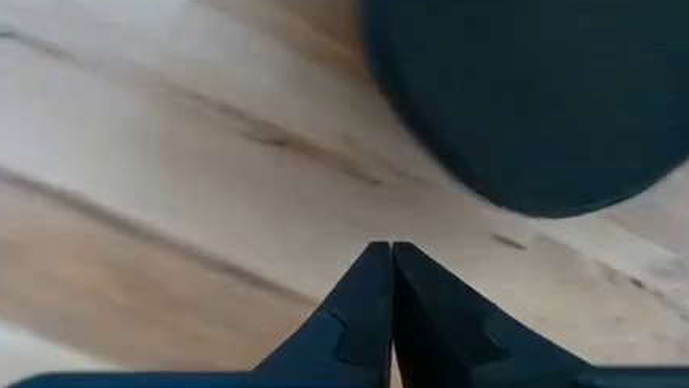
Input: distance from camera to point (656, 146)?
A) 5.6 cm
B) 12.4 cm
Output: B
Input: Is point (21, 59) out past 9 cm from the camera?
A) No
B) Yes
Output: B
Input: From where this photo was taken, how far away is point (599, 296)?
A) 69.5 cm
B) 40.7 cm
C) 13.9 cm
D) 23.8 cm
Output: C
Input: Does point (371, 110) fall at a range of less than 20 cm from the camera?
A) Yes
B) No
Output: A
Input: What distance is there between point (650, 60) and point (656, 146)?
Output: 2.1 cm.
